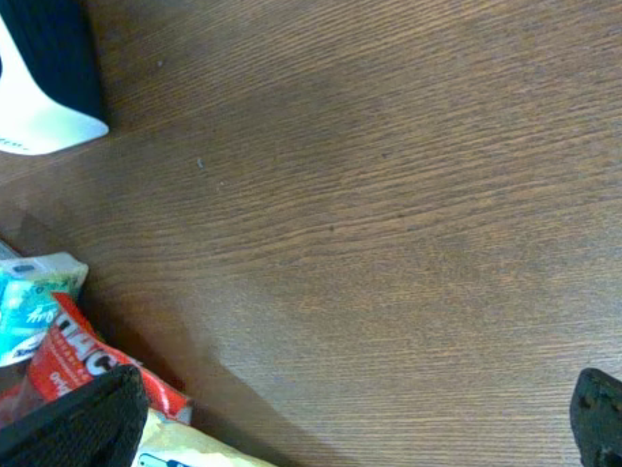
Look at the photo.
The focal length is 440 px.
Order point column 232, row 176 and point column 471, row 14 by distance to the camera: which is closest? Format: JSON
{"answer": "point column 471, row 14"}

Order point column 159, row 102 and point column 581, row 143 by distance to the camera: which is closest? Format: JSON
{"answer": "point column 581, row 143"}

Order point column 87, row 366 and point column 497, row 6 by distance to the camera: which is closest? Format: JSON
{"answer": "point column 497, row 6"}

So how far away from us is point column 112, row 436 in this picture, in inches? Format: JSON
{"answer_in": 3.4}

